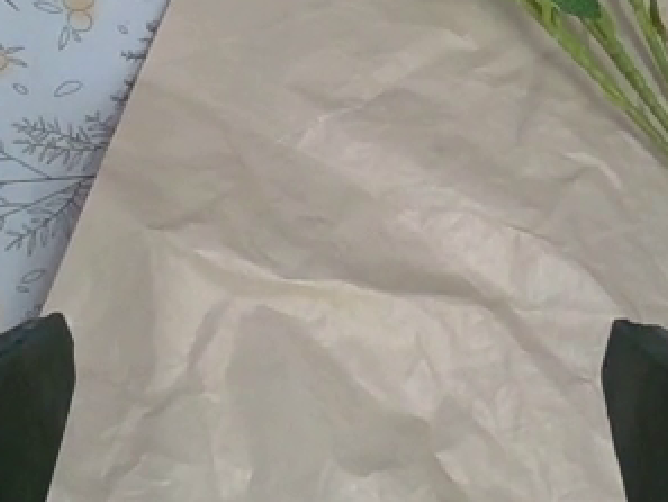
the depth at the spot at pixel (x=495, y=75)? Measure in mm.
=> 429
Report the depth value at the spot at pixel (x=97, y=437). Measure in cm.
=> 35.3
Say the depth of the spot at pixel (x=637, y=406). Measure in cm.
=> 13.2
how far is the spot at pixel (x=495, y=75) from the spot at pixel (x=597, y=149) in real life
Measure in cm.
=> 5.7
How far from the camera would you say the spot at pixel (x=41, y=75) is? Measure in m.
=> 0.382
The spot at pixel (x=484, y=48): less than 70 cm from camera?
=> Yes.
